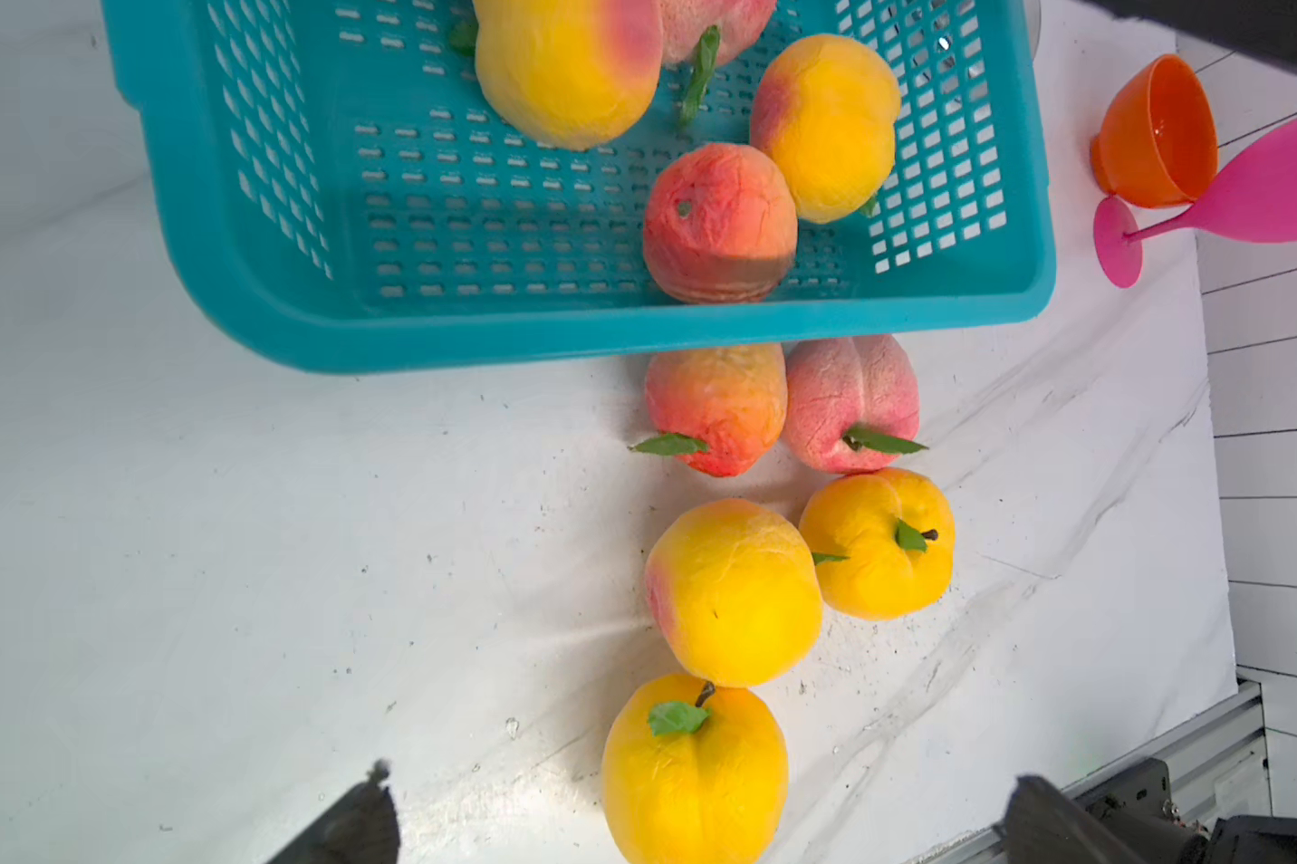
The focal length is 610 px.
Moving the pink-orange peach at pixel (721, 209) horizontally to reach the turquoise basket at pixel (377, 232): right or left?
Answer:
left
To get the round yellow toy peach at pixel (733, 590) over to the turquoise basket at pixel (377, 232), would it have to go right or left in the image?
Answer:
left
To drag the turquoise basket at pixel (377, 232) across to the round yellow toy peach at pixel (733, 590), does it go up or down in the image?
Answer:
down
